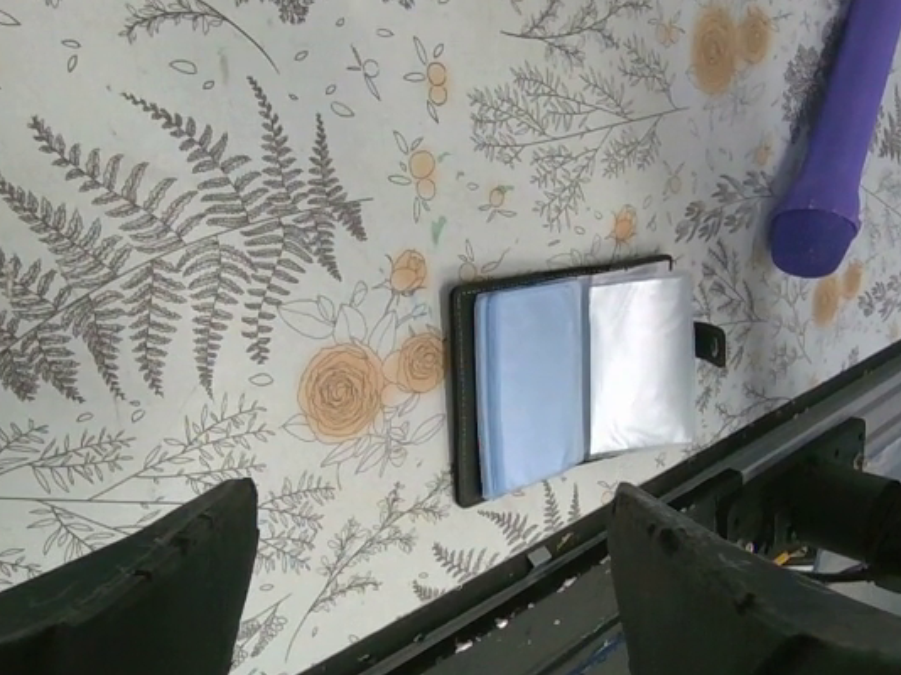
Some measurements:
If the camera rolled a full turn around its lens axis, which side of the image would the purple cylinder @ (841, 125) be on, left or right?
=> Right.
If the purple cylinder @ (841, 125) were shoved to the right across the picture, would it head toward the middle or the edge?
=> The edge.
